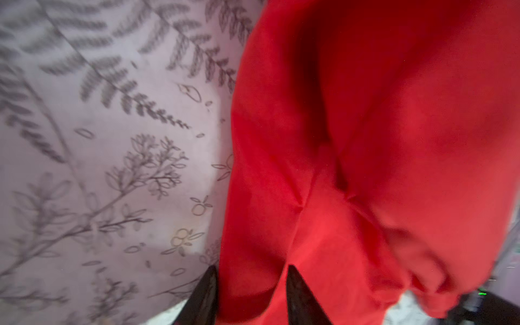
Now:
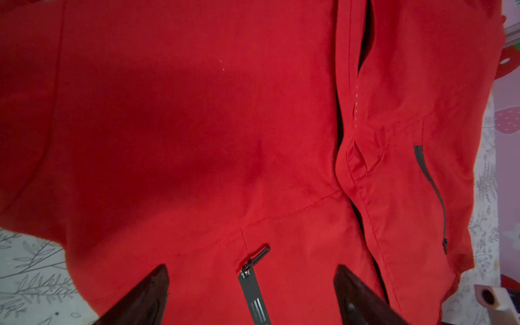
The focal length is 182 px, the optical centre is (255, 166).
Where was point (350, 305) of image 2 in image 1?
on the gripper
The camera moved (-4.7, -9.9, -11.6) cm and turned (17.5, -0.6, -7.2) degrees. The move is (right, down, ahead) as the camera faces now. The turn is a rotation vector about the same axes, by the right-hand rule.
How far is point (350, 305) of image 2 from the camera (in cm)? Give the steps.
Same point in image 1: it moves with the camera, so can't triangulate
Estimated depth ≈ 7.9 cm
